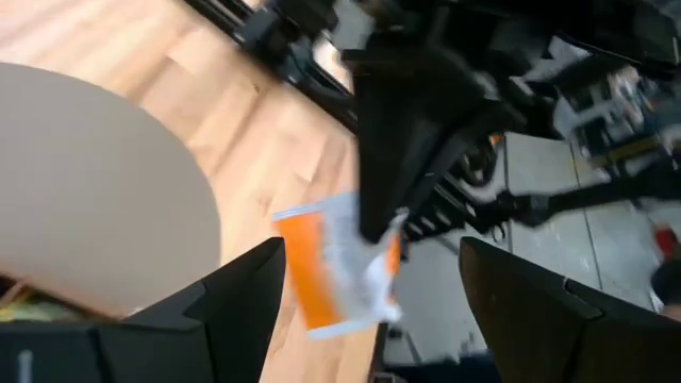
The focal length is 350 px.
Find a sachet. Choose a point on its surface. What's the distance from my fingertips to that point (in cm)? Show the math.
Where the fingertips would meet: pixel (375, 254), depth ≈ 11.0 cm
Sachet: pixel (338, 261), depth ≈ 15.4 cm
Forward = object depth − fingertip depth = 15.4 − 11.0 = 4.4 cm
Right of the fingertips ≈ -1.2 cm
Down from the fingertips ≈ 1.1 cm
Total distance = √(forward² + right² + down²) = √(4.4² + (-1.2)² + 1.1²) = 4.7 cm
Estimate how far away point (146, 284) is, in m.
0.373
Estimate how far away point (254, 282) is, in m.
0.079
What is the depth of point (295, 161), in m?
0.572
